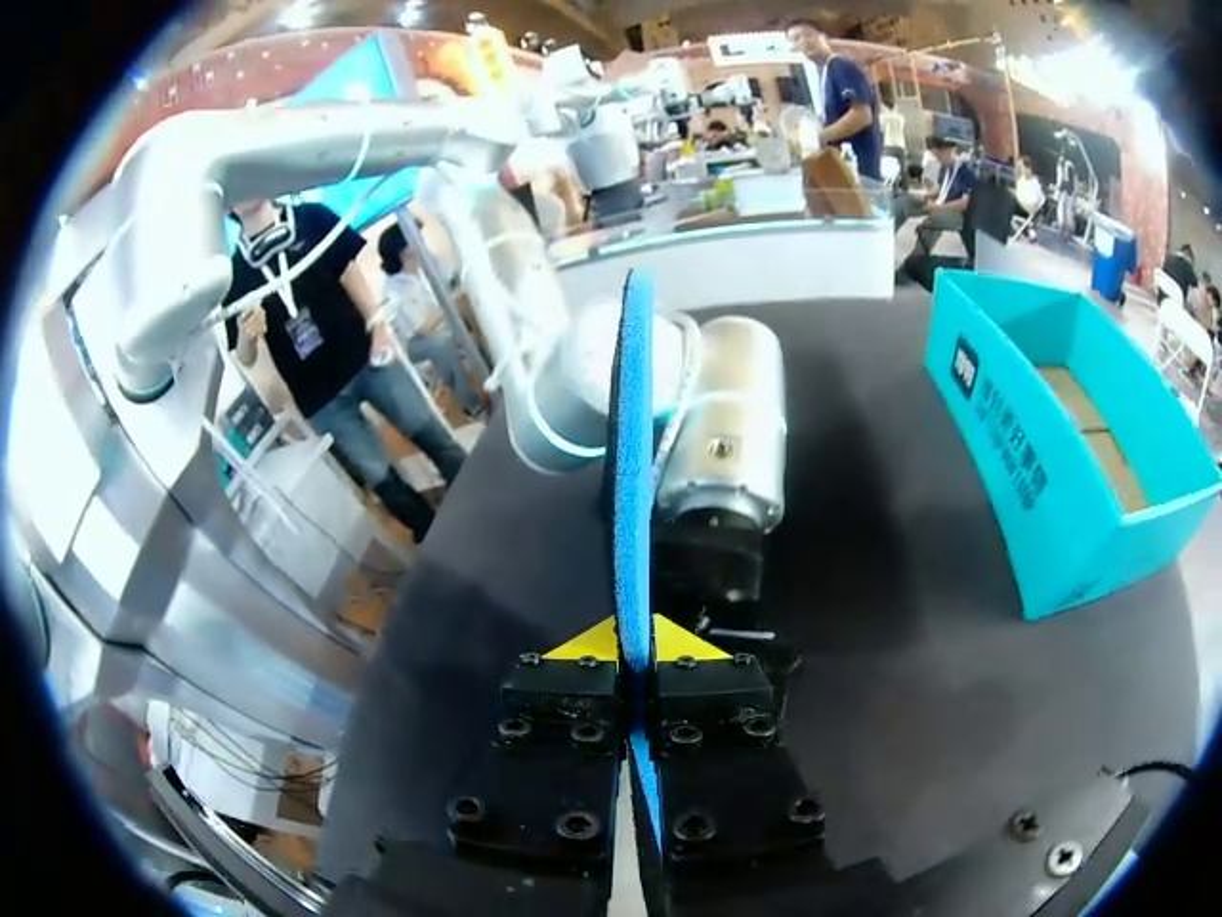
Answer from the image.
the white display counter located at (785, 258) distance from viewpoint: 97 cm.
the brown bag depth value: 88 cm.
